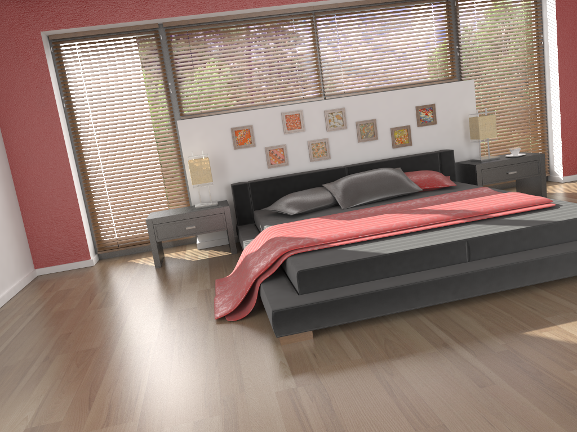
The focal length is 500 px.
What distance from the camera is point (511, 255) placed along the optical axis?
2.65 metres

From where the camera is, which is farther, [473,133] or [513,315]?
[473,133]

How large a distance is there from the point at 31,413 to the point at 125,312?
1127 mm

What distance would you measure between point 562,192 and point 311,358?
3815 millimetres

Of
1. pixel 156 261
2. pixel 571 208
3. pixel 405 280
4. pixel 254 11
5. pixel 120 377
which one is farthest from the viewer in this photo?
pixel 254 11

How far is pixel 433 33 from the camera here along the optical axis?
5050 mm

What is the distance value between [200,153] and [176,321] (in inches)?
80.3

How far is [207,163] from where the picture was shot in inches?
169

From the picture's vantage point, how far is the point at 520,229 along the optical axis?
268cm

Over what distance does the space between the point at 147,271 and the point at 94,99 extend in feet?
5.59

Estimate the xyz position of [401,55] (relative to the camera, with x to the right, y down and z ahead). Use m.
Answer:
(1.14, -1.62, 5.03)

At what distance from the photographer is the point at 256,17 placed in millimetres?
4762

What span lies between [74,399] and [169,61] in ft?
11.1

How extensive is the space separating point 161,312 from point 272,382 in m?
1.27

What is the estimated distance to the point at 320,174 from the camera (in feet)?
15.1

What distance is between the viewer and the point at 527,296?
2.56 meters

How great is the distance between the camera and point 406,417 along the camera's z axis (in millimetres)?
1704

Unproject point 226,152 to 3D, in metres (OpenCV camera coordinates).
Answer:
(-0.57, -0.58, 4.61)

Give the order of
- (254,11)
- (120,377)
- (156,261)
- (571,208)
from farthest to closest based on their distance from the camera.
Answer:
1. (254,11)
2. (156,261)
3. (571,208)
4. (120,377)

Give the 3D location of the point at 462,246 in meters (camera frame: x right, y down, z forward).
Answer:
(0.92, 0.16, 2.63)

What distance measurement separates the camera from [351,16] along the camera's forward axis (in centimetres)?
494

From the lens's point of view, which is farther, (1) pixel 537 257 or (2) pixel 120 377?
(1) pixel 537 257

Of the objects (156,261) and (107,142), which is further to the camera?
(107,142)
